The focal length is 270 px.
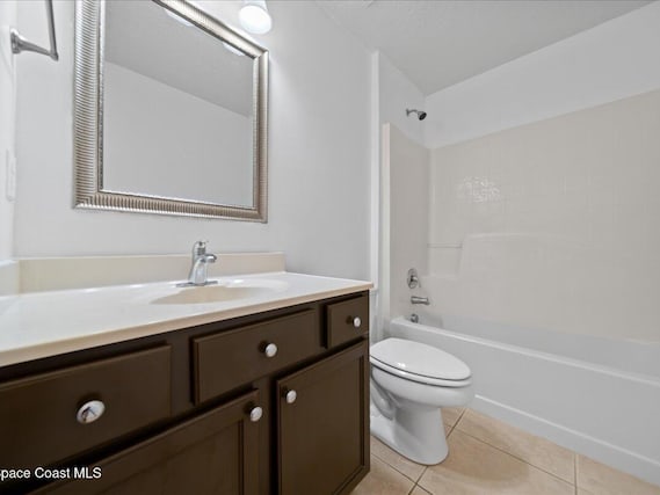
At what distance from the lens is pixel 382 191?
1.85 m

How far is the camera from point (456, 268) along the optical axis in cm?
228

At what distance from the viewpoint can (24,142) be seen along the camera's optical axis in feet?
2.20

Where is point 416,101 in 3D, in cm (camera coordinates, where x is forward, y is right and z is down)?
(235, 73, -124)

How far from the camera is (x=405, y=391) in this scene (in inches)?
45.2

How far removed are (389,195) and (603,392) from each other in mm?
1400

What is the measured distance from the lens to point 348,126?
1657 millimetres

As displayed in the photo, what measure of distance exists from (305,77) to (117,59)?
2.73 feet

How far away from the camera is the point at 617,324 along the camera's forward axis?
1668mm

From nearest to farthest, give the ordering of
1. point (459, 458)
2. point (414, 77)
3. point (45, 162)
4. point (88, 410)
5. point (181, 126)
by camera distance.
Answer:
point (88, 410) → point (45, 162) → point (181, 126) → point (459, 458) → point (414, 77)

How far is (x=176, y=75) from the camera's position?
96 centimetres

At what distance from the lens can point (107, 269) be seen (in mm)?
764

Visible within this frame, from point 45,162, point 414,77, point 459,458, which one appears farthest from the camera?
point 414,77

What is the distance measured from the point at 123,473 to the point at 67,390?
0.18 m

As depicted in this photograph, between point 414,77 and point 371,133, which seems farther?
point 414,77

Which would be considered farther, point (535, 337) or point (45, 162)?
point (535, 337)

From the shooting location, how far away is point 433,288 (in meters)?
2.27

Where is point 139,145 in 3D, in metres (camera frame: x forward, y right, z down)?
(0.87, -0.64, -0.34)

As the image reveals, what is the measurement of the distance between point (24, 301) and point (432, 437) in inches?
58.3

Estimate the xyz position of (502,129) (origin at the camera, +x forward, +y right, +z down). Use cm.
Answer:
(210, 128, -89)

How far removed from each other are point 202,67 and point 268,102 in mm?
287

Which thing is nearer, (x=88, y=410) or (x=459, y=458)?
(x=88, y=410)

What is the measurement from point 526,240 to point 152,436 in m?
2.28
